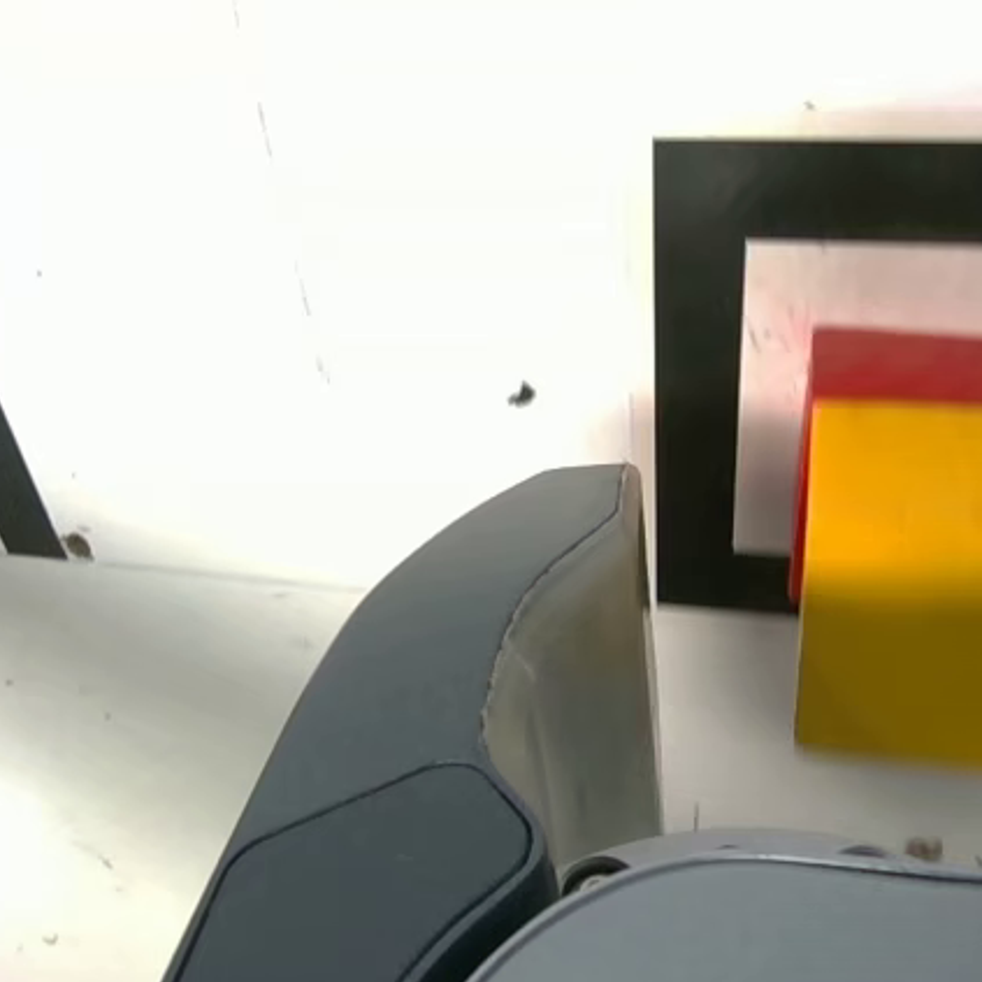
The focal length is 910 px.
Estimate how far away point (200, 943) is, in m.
0.065
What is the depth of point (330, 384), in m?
0.209
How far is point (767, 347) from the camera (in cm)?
18.5
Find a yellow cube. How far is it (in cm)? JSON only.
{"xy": [973, 551], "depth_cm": 11.4}
